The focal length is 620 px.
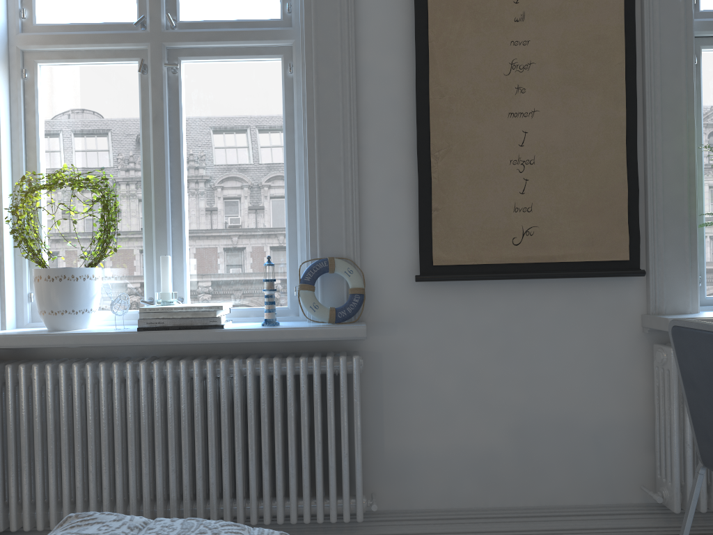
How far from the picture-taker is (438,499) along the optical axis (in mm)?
2159

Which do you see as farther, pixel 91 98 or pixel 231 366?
pixel 91 98

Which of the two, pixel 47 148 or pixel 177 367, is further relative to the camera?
pixel 47 148

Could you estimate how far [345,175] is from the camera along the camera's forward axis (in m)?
2.13

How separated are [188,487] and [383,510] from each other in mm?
671

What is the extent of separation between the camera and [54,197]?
2.26m

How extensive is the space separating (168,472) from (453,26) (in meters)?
1.79

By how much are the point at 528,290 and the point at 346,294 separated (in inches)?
25.1

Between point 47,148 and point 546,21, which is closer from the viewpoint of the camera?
point 546,21

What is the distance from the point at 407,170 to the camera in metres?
2.15

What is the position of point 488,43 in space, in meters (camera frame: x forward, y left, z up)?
(2.10, -0.45, 0.80)

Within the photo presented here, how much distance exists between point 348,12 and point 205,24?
1.75ft

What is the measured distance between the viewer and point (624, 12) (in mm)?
2114

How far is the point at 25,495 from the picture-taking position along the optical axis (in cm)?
200

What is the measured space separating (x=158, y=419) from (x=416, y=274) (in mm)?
986

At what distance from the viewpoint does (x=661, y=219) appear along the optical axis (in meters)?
2.14

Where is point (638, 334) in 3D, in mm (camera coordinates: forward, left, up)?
(2161, -986, -193)

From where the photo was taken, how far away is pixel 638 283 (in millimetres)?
2159

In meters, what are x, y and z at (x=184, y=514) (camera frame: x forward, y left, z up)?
(2.01, 0.56, -0.77)

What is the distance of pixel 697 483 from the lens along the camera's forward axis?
1511 millimetres

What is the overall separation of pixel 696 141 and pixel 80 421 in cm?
230
